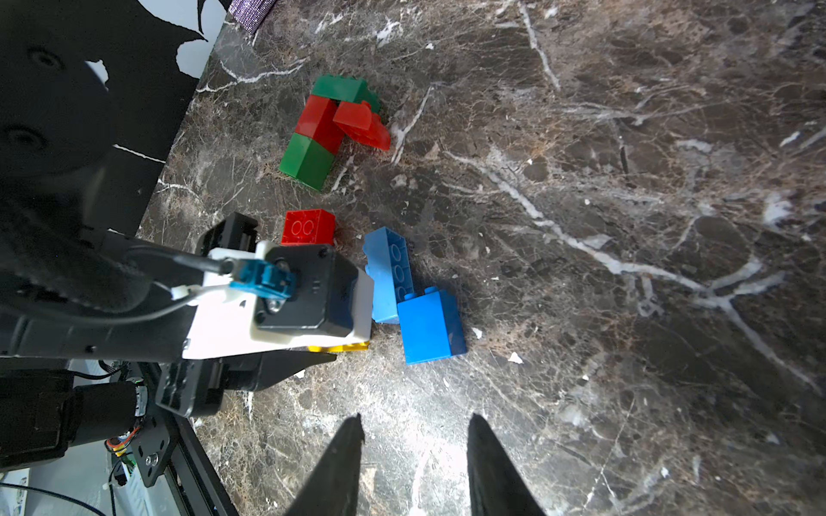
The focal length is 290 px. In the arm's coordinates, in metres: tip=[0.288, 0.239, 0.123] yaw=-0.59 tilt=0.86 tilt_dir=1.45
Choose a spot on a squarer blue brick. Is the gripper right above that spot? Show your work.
Squarer blue brick: pixel (428, 314)
Where the gripper would land: (488, 393)
Offset right in the picture ≈ -0.028 m
Offset up in the picture ≈ 0.045 m
Picture right, in the arm's axes = (cos(yaw), sin(yaw)) = (cos(-0.59), sin(-0.59)) = (0.831, -0.556)
Picture up, in the arm's axes = (-sin(yaw), cos(yaw)) = (0.556, 0.831)
Move = offset right * picture right + offset up * picture up = -0.028 * (0.831, -0.556) + 0.045 * (0.556, 0.831) = (0.002, 0.053) m
Target = tip + move = (0.288, 0.239) + (0.002, 0.053) = (0.290, 0.292) m
Length of the move = sqrt(0.002^2 + 0.053^2) = 0.053 m
Lined up (within 0.02 m)? 0.053 >= 0.02, so no
